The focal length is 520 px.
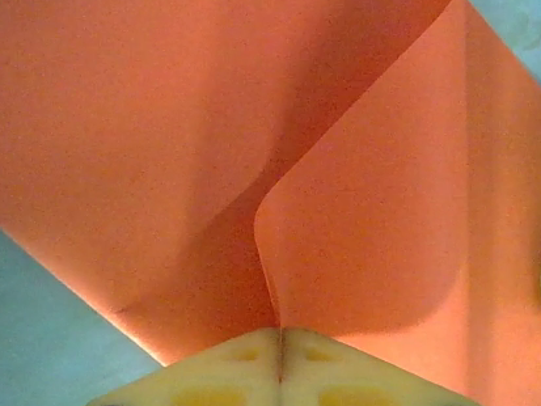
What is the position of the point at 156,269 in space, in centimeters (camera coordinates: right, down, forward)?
(-2.1, 1.2, 9.4)

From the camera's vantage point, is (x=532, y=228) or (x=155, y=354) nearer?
(x=155, y=354)

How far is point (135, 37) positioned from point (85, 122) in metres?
0.018

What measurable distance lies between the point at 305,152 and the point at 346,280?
0.027 meters

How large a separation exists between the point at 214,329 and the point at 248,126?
38mm

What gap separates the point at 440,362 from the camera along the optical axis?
110 millimetres

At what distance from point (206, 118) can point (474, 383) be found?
0.080 m

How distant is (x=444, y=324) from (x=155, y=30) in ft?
0.272

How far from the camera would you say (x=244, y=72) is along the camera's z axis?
0.318 ft

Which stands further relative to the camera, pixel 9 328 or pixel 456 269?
pixel 456 269

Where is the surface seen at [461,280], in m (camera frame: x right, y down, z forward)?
(0.041, 0.016, 0.110)

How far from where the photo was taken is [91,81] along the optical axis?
0.090 meters

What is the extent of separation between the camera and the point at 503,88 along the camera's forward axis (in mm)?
114

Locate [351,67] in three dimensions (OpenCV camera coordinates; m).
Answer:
(0.017, -0.028, 0.103)

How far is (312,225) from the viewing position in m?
0.101

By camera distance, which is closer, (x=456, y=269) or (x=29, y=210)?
(x=29, y=210)

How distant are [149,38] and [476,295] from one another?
0.086 meters

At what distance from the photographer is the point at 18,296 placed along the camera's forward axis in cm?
8.8

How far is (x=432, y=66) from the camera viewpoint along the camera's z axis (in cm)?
10.8

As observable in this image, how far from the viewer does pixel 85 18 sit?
0.089 metres

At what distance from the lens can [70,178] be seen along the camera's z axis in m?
0.090
